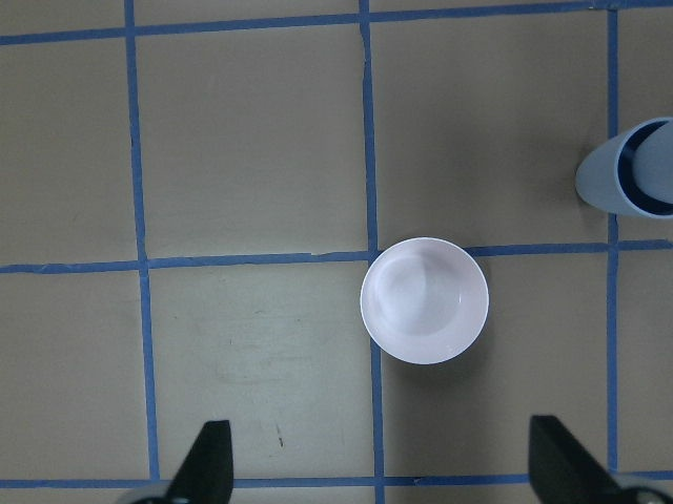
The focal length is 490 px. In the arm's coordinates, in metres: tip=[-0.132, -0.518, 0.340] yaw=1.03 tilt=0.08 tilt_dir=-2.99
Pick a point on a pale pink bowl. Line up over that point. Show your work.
Pale pink bowl: pixel (423, 300)
Going straight down, the gripper lands at: (368, 296)
Offset right in the picture ~ 0.057 m
Offset up in the picture ~ -0.008 m
Picture right, in the arm's axes = (cos(yaw), sin(yaw)) = (cos(1.03), sin(1.03)) = (0.515, 0.857)
Picture up, in the arm's axes = (-sin(yaw), cos(yaw)) = (-0.857, 0.515)
Move = offset right * picture right + offset up * picture up = 0.057 * (0.515, 0.857) + (-0.008) * (-0.857, 0.515) = (0.036, 0.045) m
Goal = tip + move = (-0.132, -0.518) + (0.036, 0.045) = (-0.096, -0.473) m
Length of the move = sqrt(0.036**2 + 0.045**2) = 0.058 m
Already lined up (within 0.02 m)? 0.058 >= 0.02, so no
